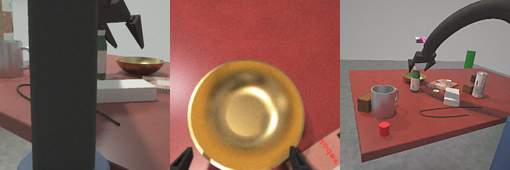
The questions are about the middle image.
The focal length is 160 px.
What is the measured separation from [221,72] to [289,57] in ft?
0.433

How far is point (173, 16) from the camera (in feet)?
1.007

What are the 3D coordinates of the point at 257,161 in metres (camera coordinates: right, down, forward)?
(0.002, 0.092, 0.196)

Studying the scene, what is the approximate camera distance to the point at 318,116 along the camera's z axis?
9.89 inches

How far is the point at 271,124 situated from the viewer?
0.235 m

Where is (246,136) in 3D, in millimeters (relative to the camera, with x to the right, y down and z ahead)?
(-13, 72, 226)

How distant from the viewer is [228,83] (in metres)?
0.244

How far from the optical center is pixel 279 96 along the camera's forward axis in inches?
9.52

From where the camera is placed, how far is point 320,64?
0.292 m

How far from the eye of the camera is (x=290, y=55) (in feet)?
0.964

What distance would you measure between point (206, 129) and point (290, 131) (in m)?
0.110

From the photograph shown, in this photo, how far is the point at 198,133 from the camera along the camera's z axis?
0.195 meters

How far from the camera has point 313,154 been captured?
219 millimetres

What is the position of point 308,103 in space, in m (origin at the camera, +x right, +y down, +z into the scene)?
(0.086, 0.029, 0.259)
